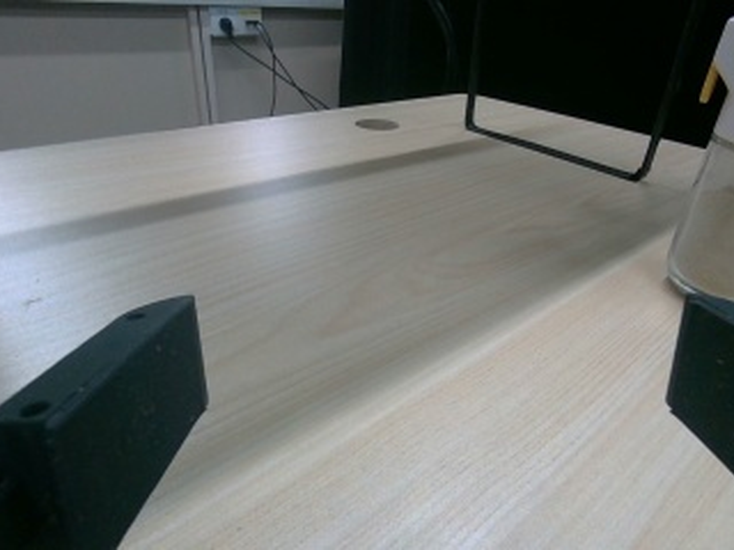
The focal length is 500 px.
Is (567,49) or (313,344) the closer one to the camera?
(313,344)

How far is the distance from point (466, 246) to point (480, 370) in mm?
132

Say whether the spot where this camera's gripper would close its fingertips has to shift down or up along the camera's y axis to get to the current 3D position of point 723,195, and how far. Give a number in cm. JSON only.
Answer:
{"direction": "up", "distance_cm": 4.9}

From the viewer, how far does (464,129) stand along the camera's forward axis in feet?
2.108

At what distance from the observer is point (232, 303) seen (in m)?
0.271

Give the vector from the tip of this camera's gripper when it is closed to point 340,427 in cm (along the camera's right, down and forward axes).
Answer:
(-2.6, 5.2, 8.4)

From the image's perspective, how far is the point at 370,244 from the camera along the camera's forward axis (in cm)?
34.0

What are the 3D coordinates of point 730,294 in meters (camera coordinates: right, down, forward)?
(0.202, 0.011, 0.264)

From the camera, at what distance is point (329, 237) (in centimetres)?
34.6

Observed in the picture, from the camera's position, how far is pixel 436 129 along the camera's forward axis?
2.084 ft

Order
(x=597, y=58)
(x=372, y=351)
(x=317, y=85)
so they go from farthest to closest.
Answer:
1. (x=317, y=85)
2. (x=597, y=58)
3. (x=372, y=351)

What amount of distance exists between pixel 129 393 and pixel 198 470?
0.121 m

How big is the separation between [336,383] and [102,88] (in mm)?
1553

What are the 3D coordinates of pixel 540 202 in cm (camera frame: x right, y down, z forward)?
(15.0, -6.3, 42.3)

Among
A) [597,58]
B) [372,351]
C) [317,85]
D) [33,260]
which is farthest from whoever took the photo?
[317,85]

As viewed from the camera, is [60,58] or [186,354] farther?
[60,58]

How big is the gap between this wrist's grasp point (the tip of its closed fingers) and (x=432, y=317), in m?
0.156

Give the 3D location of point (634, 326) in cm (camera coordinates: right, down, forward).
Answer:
(14.7, 2.8, 26.4)

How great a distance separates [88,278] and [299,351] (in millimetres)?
140

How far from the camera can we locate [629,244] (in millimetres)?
359

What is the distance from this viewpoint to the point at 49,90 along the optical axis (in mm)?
1383

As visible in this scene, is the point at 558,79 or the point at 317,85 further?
the point at 317,85

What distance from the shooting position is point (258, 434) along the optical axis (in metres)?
0.193

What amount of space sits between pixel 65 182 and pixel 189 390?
1.326 ft

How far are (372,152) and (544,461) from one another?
0.407 m

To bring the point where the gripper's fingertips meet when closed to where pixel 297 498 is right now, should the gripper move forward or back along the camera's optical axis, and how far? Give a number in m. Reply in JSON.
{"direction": "forward", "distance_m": 0.056}

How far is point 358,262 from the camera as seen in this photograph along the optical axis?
31.7cm
